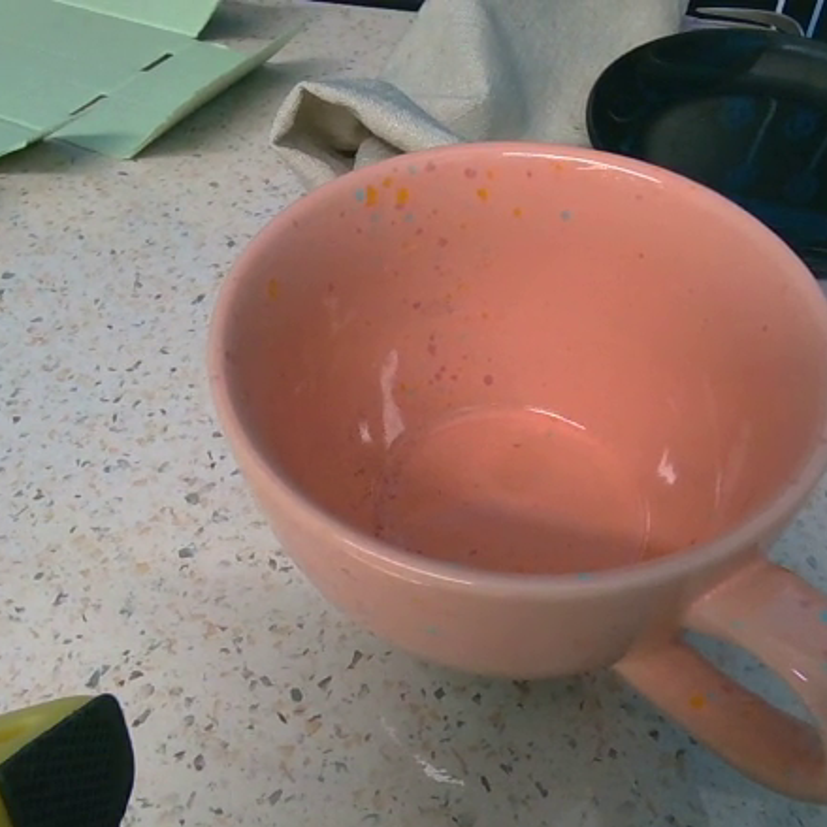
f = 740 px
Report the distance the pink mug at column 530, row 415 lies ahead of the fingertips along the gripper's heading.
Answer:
roughly 120 millimeters
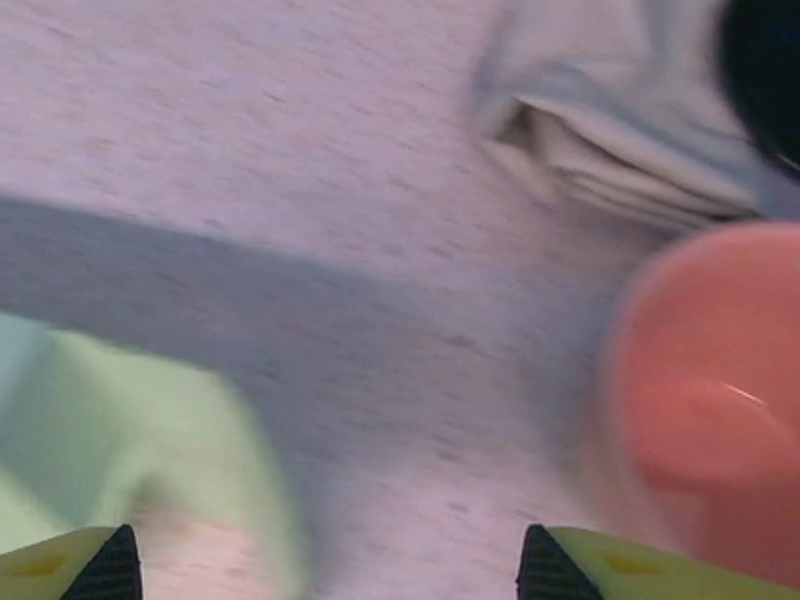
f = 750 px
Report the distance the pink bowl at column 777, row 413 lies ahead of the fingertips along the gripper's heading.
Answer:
roughly 138 millimeters
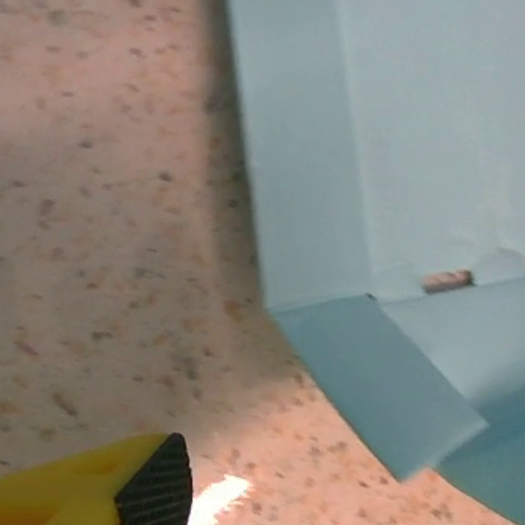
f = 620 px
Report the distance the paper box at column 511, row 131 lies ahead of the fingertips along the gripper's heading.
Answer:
roughly 132 millimeters
